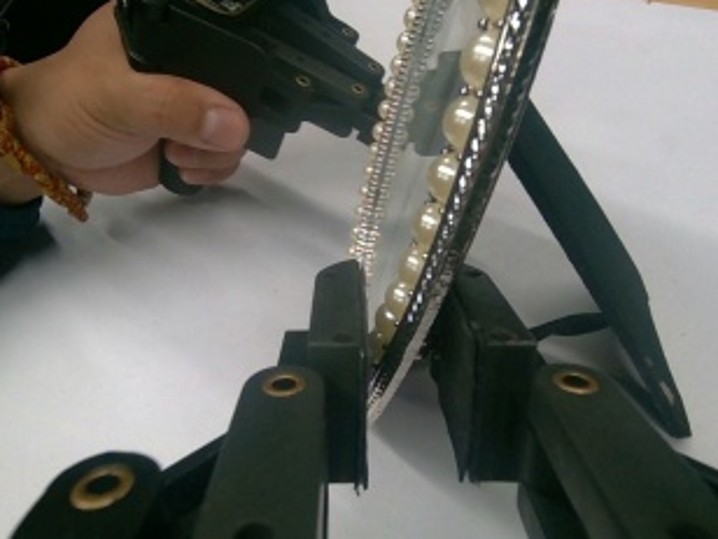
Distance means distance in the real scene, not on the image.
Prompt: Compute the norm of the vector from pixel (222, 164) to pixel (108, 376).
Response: Approximately 10.5 centimetres.

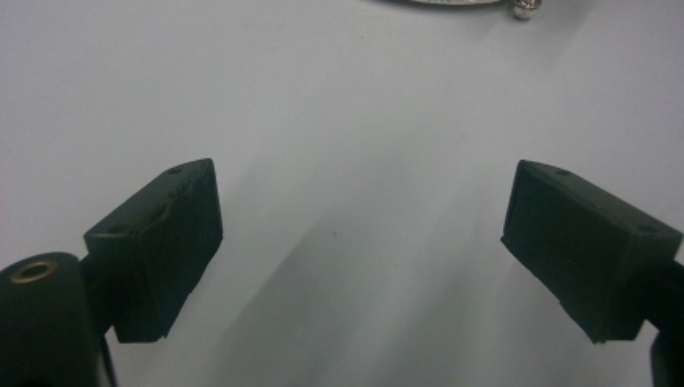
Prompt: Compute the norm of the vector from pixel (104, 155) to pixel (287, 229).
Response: Approximately 8.7 centimetres.

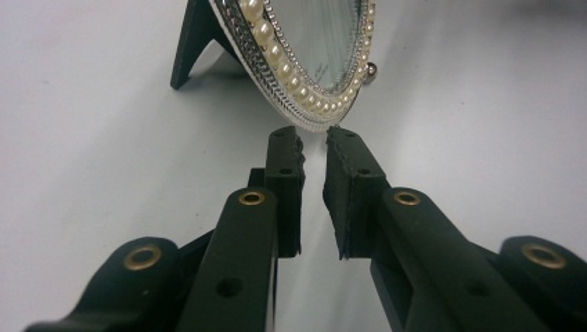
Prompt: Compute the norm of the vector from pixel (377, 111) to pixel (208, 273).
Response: Approximately 14.8 centimetres.

